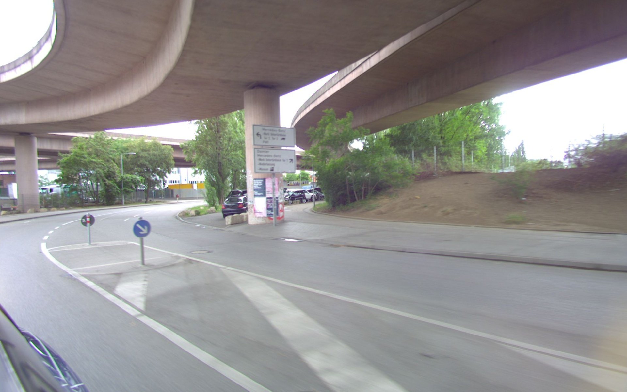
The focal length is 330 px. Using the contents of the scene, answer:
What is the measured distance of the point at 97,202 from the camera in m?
50.2

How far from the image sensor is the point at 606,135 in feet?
53.0

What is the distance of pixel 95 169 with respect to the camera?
153 ft

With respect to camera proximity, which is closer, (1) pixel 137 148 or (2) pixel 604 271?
(2) pixel 604 271

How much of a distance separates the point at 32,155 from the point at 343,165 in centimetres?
3835

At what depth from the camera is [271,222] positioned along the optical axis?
17053 millimetres

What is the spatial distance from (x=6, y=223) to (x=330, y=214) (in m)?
22.3

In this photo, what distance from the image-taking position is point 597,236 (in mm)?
9063

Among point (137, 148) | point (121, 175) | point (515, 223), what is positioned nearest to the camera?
point (515, 223)

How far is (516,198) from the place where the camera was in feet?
47.6

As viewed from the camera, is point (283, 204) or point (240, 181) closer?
point (283, 204)

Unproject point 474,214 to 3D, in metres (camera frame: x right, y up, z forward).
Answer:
(7.16, -0.83, 14.04)

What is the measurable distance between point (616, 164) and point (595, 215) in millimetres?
4672

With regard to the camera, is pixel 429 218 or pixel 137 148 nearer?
pixel 429 218

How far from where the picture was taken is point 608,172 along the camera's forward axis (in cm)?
1438

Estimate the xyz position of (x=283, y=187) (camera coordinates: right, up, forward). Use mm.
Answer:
(-1373, 400, 17924)

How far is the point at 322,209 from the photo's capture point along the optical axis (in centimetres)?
2624

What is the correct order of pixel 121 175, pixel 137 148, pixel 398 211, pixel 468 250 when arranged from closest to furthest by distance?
pixel 468 250
pixel 398 211
pixel 121 175
pixel 137 148

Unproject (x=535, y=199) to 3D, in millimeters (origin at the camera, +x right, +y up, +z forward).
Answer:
(9622, -193, 13840)

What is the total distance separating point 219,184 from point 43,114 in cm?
1691

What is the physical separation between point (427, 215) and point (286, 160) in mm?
7226

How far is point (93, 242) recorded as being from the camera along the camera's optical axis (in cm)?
1206

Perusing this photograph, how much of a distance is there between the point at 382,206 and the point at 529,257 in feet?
38.9
